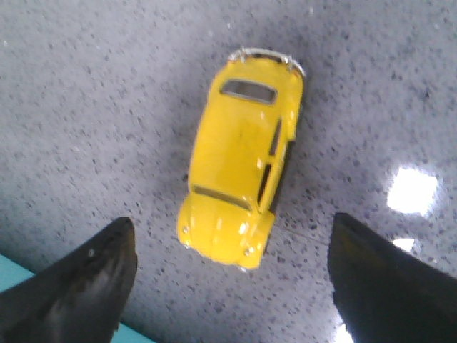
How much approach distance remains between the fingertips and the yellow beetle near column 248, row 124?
about 5 cm

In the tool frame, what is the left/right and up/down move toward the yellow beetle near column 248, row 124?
right: 1 cm, up: 3 cm

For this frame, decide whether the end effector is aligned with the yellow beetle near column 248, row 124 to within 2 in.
yes

